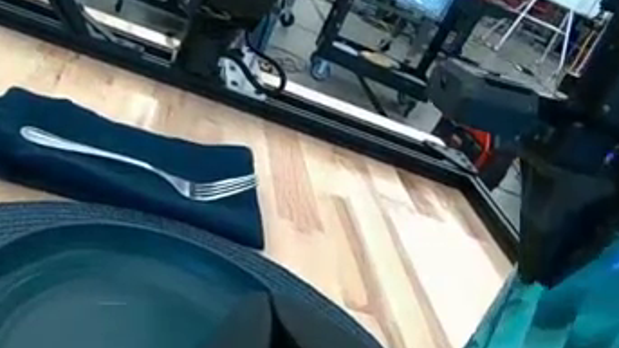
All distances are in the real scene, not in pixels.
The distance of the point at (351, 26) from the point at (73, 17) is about 317.5cm.
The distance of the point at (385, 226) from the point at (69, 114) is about 31.1cm.
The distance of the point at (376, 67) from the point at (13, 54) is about 310.7cm.
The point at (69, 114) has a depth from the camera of 46.9cm.
